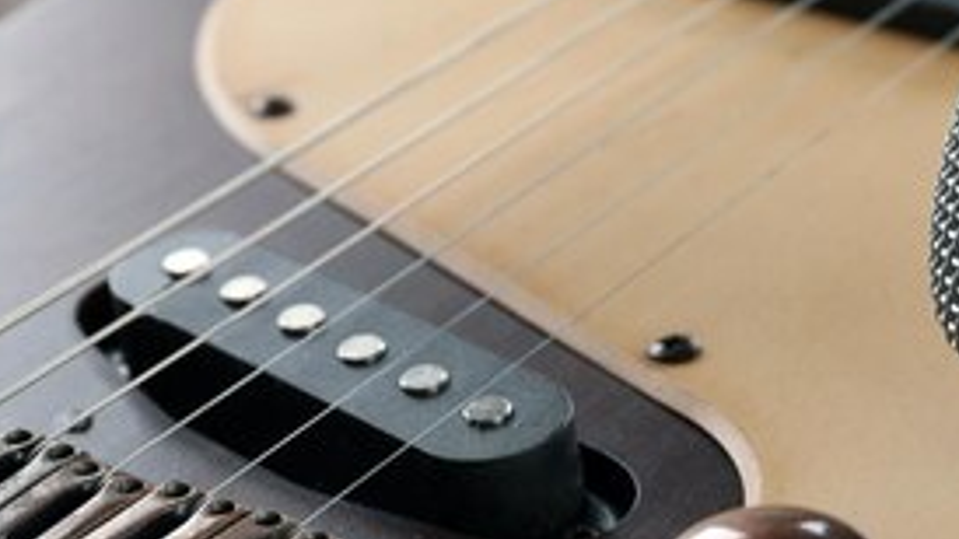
[request] Depth estimate for the black pickup seen at (x=351, y=393), please.
[reply] roughly 50.8 cm
